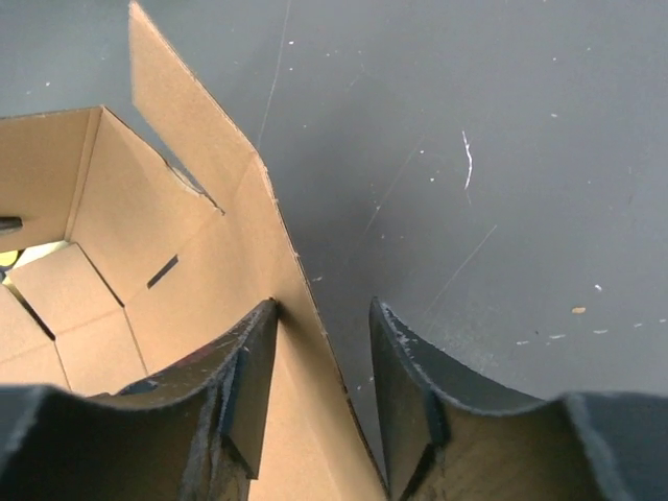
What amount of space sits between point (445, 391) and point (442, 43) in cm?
28.6

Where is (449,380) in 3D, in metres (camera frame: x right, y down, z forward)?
(0.023, 0.025, 0.080)

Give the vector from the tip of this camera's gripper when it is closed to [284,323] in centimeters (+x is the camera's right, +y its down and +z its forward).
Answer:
(-1.6, 0.7, 1.0)

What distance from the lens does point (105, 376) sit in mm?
288

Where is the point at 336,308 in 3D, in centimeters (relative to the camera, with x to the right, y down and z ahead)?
(0.2, 3.8, 28.9)

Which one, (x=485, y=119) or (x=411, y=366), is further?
(x=485, y=119)

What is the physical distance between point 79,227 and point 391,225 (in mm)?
211

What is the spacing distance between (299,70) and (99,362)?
25.6cm

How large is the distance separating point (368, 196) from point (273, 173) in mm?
72

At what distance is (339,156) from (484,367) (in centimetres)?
17.8

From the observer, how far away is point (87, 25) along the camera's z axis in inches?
13.02

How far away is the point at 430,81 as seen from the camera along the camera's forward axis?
29.1 cm

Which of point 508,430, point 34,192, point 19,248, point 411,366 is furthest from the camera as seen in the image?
point 19,248

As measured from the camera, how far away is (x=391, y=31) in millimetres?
297

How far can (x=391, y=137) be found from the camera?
292 millimetres

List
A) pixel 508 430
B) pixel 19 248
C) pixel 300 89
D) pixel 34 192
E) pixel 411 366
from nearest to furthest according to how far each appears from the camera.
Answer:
1. pixel 508 430
2. pixel 411 366
3. pixel 34 192
4. pixel 19 248
5. pixel 300 89

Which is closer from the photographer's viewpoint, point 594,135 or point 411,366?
point 411,366

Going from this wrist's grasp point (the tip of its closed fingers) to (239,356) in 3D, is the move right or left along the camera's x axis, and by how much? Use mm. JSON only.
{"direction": "left", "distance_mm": 18}

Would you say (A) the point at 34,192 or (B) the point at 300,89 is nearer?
(A) the point at 34,192

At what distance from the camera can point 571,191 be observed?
0.273m

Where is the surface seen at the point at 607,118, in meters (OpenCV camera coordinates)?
(0.185, -0.092, 0.273)

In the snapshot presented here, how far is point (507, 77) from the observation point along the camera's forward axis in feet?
0.931

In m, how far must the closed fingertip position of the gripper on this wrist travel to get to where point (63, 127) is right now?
0.142

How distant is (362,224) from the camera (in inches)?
11.44

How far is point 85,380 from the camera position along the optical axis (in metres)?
0.287

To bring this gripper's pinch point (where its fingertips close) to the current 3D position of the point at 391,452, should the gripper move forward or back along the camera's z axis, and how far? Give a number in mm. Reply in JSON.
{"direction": "back", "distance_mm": 51}

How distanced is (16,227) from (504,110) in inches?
12.24
